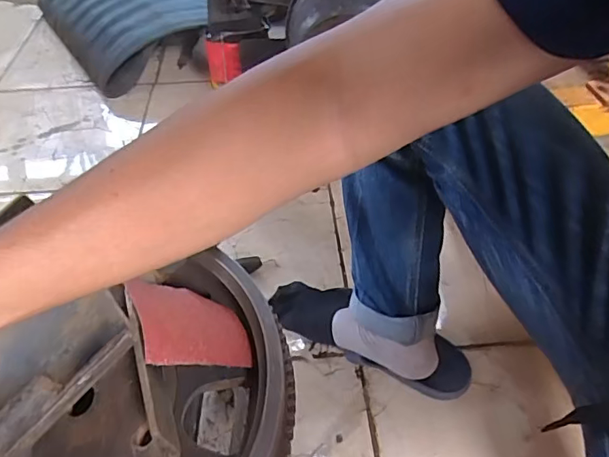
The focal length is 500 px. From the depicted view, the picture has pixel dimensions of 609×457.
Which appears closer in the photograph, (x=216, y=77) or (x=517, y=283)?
(x=517, y=283)

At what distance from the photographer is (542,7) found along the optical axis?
8.63 inches

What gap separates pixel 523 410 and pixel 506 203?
0.375 meters

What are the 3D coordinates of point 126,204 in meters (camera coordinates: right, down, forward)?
(-0.087, -0.012, 0.247)

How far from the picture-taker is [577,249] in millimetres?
421

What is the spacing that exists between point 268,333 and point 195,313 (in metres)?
0.054

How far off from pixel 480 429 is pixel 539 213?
35.9 centimetres

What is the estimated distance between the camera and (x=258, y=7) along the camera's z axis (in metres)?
1.103

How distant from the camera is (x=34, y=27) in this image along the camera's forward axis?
148.0 centimetres

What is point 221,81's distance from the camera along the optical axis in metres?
1.246

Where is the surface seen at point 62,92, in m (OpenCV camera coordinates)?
(-0.600, -0.337, 1.248)

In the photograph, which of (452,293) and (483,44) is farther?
(452,293)

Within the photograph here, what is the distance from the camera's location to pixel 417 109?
25.2 centimetres

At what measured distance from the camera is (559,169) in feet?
1.418

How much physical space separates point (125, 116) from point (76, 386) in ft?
3.516

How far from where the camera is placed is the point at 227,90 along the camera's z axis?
0.251 meters

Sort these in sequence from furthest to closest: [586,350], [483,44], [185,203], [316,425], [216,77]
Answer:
[216,77] > [316,425] > [586,350] > [185,203] > [483,44]

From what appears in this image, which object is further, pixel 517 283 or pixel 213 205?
pixel 517 283

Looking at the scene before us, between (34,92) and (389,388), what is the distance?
1.113 m

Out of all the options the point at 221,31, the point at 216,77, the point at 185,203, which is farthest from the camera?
the point at 216,77

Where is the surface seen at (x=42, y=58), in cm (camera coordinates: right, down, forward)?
(-70.6, -45.9, 136.0)

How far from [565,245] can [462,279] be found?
411 mm

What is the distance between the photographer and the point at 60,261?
24.4 centimetres
